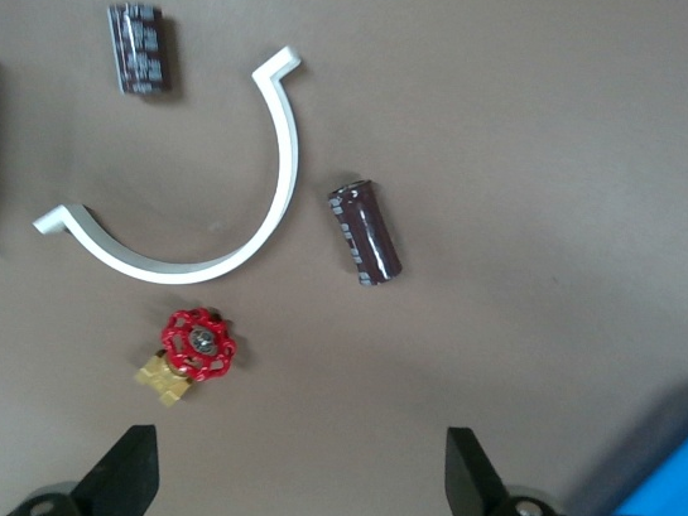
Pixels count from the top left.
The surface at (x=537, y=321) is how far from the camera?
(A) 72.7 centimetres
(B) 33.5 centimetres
(B) 33.5 centimetres
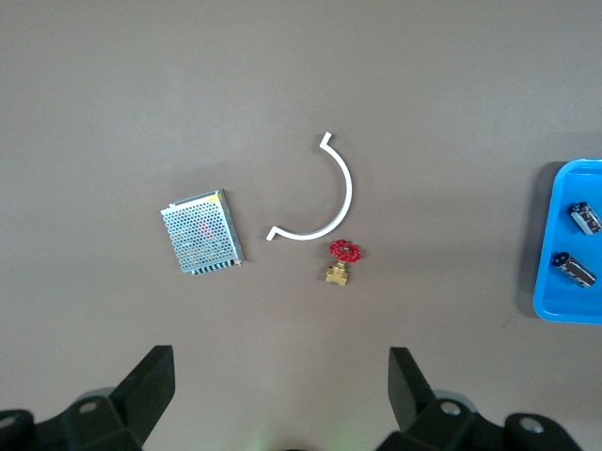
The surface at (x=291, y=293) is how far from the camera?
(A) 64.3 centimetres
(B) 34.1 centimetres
(A) 64.3 centimetres
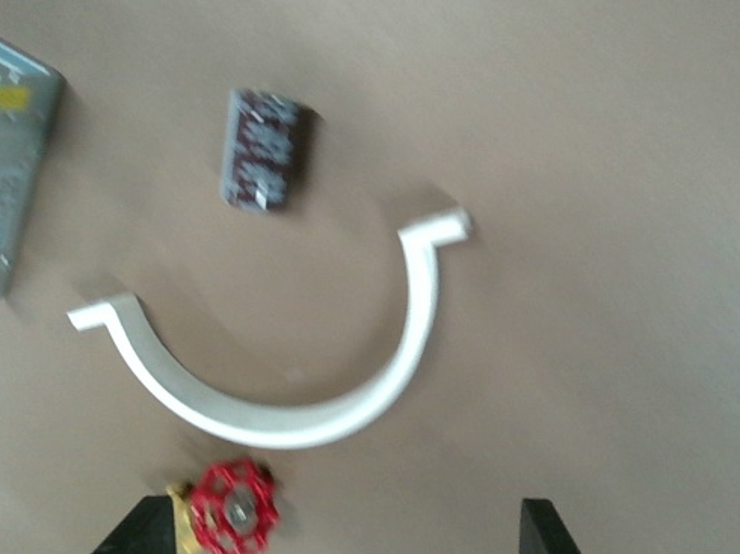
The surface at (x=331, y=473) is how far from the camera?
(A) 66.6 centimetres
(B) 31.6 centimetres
(B) 31.6 centimetres
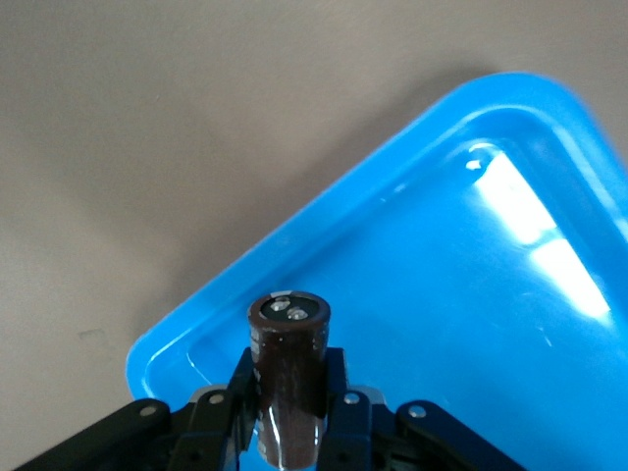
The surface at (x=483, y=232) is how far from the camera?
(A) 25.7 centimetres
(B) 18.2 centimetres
(B) 18.2 centimetres
